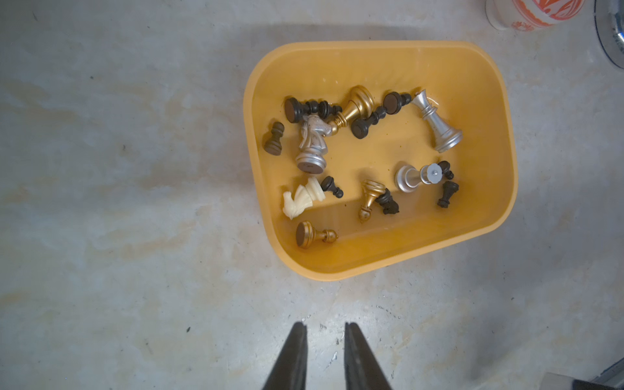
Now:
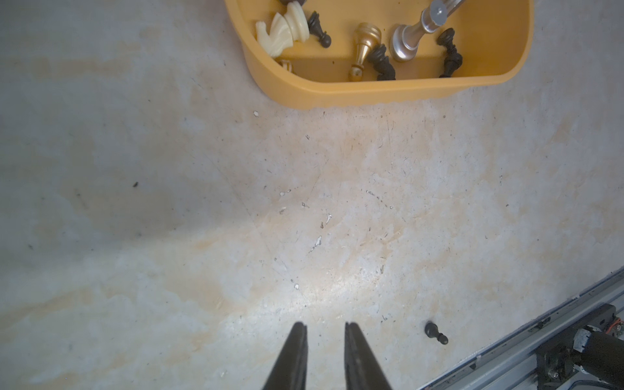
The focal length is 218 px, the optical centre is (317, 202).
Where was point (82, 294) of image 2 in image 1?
out of view
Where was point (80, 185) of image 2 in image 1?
[149, 336]
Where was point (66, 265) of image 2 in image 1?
out of view
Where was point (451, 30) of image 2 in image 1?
[447, 163]
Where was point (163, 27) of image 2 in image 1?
[213, 203]
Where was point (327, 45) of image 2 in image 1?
[340, 196]
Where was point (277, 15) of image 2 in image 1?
[300, 186]
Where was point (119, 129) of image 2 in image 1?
[178, 287]
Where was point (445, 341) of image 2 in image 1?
out of view
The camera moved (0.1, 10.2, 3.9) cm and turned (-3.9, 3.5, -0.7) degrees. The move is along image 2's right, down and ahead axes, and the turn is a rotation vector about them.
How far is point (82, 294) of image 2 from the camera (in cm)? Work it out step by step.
Match in image 1: out of view, so can't triangulate
Depth by eye ≈ 14.7 cm
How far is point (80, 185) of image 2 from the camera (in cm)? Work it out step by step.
Match in image 1: (149, 336)
Lens distortion: small, but non-square pixels can throw off triangulation
Depth by eye ≈ 14.4 cm
